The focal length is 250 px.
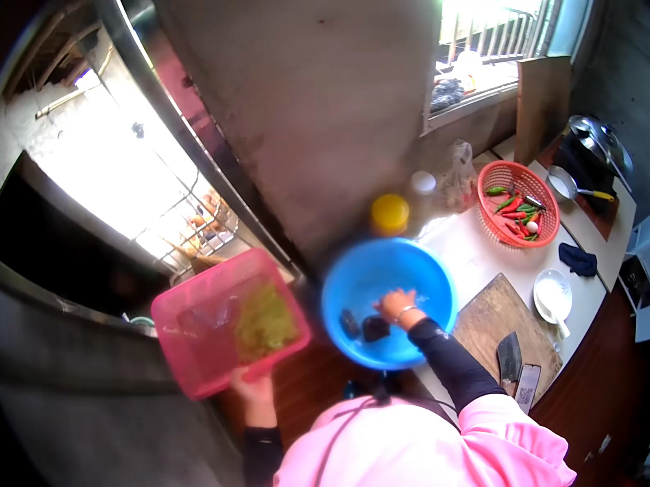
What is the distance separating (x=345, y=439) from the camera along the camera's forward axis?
0.780 feet

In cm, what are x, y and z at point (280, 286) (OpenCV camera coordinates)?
(-9.8, 9.3, 53.2)

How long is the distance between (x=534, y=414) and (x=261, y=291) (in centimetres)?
168.9

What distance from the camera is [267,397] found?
0.394 metres

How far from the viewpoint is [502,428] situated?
146 millimetres

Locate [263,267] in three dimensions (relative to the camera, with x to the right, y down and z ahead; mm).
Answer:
(-137, 51, 539)

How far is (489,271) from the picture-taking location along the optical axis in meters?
0.646

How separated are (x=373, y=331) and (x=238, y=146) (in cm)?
53.5

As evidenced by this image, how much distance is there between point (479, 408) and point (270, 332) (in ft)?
1.333

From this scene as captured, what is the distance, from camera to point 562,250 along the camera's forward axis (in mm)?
579

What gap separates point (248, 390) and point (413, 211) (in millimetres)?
600

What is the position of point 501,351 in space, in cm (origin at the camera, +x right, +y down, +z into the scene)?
(46.1, 29.1, 49.3)

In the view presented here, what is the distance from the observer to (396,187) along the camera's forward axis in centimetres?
65.5

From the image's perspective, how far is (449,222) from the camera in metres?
0.718

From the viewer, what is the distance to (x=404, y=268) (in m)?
0.620

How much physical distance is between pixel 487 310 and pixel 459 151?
0.460m

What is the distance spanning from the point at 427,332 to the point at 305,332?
237 mm

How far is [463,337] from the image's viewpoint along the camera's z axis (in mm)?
540
